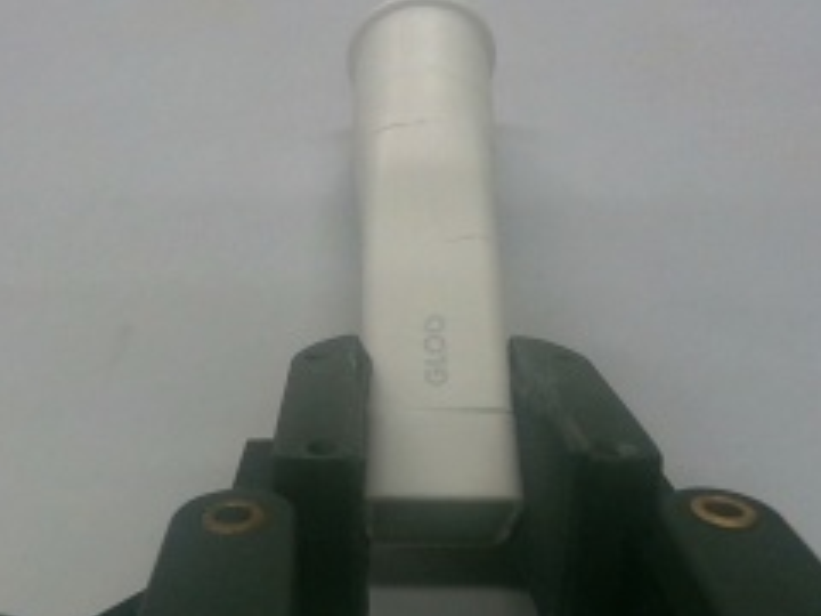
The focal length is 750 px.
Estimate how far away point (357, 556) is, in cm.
7.2
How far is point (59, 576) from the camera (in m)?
0.11
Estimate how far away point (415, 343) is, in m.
0.09
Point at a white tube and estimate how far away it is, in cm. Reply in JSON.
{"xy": [439, 419], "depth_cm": 8.4}
